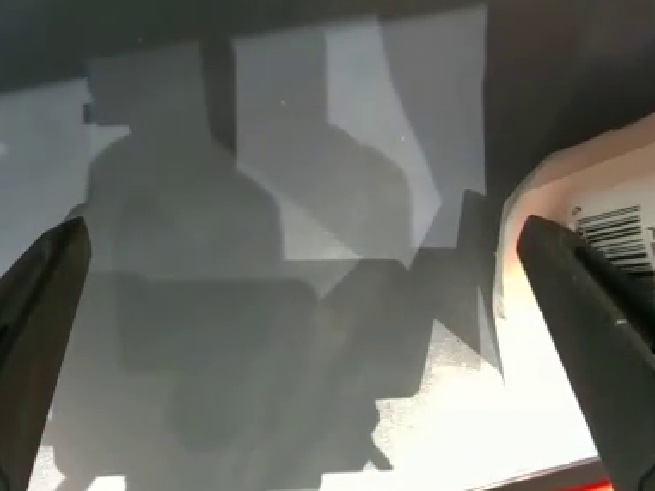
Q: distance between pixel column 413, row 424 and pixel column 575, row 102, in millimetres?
Roughly 105 mm.

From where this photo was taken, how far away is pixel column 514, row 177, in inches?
Roughly 6.7 in.

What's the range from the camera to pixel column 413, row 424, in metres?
Roughly 0.153 m.

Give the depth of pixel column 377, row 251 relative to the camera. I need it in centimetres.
Roughly 15.9 cm.

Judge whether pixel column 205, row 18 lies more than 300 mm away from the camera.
No.

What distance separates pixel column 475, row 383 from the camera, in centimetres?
Roughly 15.8 cm.

